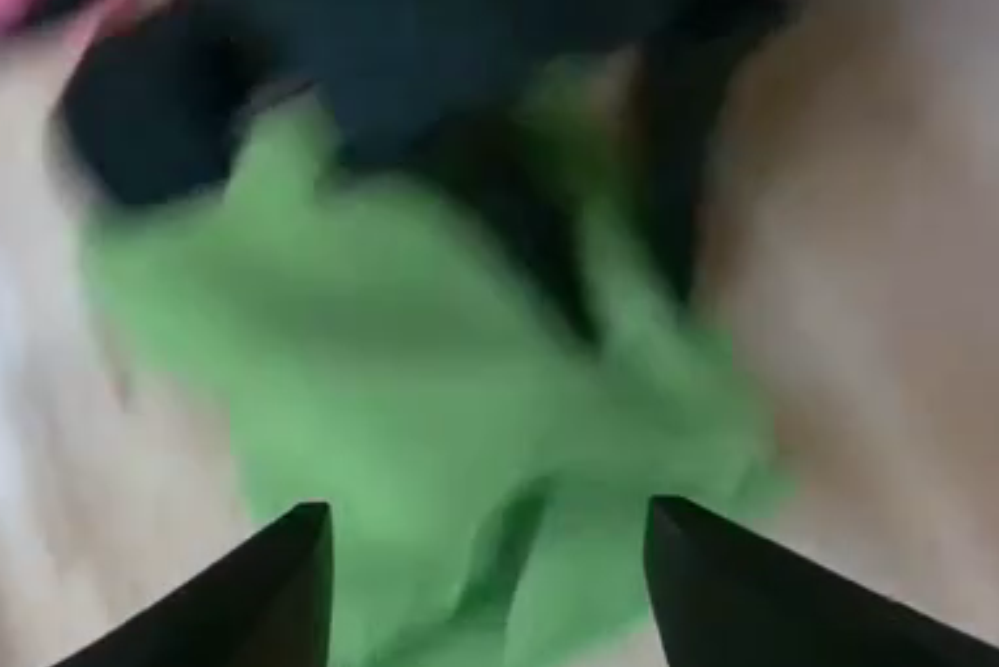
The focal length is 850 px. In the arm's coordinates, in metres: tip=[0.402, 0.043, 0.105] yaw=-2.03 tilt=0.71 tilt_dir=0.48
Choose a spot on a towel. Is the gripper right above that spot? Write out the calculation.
Towel: at (451, 409)
Going straight down, the gripper lands at: (713, 488)
Offset right in the picture ≈ -0.068 m
Offset up in the picture ≈ 0.020 m
Picture right, in the arm's axes = (cos(yaw), sin(yaw)) = (cos(-2.03), sin(-2.03)) = (-0.443, -0.896)
Picture up, in the arm's axes = (-sin(yaw), cos(yaw)) = (0.896, -0.443)
Move = offset right × picture right + offset up × picture up = -0.068 × (-0.443, -0.896) + 0.020 × (0.896, -0.443) = (0.048, 0.052) m
Goal = tip + move = (0.402, 0.043) + (0.048, 0.052) = (0.450, 0.095) m
Distance to move = √(0.048² + 0.052²) = 0.071 m
Lined up (within 0.02 m)? 0.071 ≥ 0.02, so no
